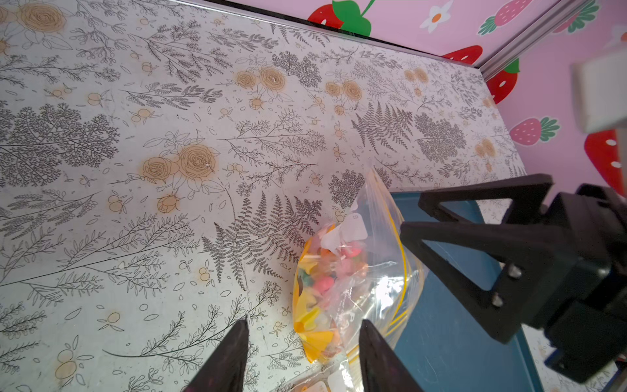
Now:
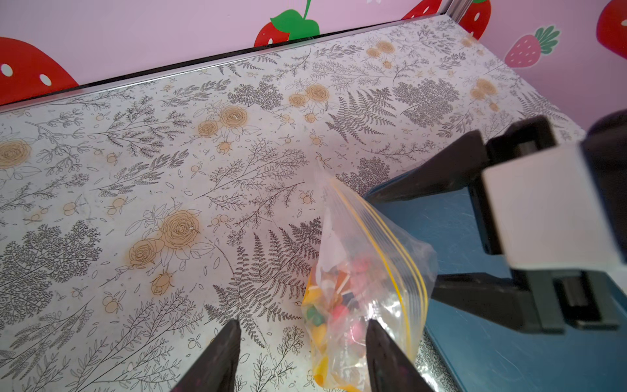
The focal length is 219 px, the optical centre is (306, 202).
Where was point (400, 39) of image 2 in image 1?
[436, 74]
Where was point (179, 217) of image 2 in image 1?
[199, 151]
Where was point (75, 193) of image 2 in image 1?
[103, 86]
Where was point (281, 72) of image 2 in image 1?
[326, 56]
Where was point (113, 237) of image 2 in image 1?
[131, 143]
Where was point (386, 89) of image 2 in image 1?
[410, 113]
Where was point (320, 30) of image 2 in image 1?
[371, 33]
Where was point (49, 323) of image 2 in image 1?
[51, 199]
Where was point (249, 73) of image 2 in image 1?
[297, 43]
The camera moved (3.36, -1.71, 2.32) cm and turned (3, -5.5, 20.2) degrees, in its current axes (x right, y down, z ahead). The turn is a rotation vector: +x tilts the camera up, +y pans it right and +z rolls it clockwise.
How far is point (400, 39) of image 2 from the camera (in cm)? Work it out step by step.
Match in image 1: (436, 74)
Lens distortion: small, but non-square pixels can throw off triangulation
Depth by eye ≈ 46.3 cm
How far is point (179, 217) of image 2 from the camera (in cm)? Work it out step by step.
Match in image 1: (199, 151)
Lens distortion: small
Without the rotation = (199, 151) rotated by (-3, 5.5, -20.2) degrees = (216, 199)
Disparity in x = 216 - 179 = 37 px
Pixels from centre = 216 - 306 = -90 px
Depth = (focal length · move right - pixels from centre · move ahead) / disparity = (219 · 3.36 - (-90) · 2.32) / 37 = (735.84 - (-208.8)) / 37 = 944.64 / 37 = 25.5 cm
